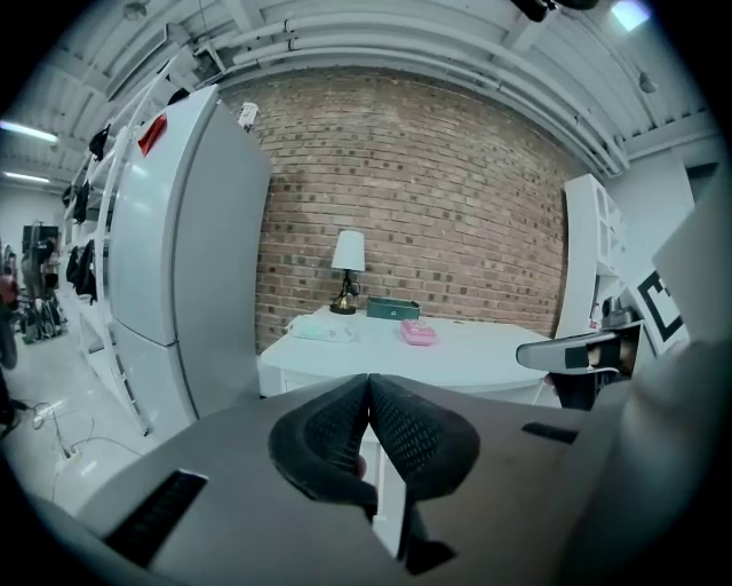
Q1. Give a pixel on a pink case, and its distance along the optical axis in cm. (Use None if it's out of view.)
A1. (416, 332), 51.9 cm

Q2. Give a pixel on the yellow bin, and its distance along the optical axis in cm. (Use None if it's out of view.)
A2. None

Q3. is the surface at (268, 370) closer than 69 cm to the camera
A3. no

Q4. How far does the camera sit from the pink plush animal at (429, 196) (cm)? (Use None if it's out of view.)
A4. None

Q5. Say the depth of the surface at (300, 266). Measure in cm.
A5. 93.1 cm

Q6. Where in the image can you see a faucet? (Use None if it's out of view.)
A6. None

